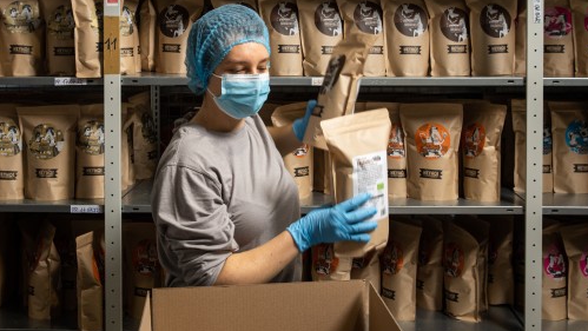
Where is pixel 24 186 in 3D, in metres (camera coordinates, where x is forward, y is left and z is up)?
(3.10, 1.01, -0.08)

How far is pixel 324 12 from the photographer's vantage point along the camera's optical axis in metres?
3.03

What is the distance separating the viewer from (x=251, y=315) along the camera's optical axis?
1.77 metres

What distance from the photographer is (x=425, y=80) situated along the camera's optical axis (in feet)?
9.50

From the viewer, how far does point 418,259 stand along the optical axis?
324 centimetres

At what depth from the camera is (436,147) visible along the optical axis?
3.05 meters

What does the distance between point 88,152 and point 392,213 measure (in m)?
1.14

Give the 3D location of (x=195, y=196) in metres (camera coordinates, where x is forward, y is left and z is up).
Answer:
(1.96, 0.23, -0.07)

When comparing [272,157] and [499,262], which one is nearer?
[272,157]

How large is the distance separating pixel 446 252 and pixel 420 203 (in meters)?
0.30

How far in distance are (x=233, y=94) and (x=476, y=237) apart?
1.47 metres

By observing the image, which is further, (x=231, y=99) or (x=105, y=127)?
(x=105, y=127)

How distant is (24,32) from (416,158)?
152cm

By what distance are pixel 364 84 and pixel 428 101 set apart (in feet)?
1.26

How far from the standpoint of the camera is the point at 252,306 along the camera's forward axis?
1.77m

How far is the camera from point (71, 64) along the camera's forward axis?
120 inches

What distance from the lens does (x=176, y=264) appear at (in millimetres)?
2036

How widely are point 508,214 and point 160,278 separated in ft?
4.46

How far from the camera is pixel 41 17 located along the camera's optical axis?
121 inches

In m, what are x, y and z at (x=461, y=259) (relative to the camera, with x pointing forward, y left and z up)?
(3.13, -0.63, -0.36)
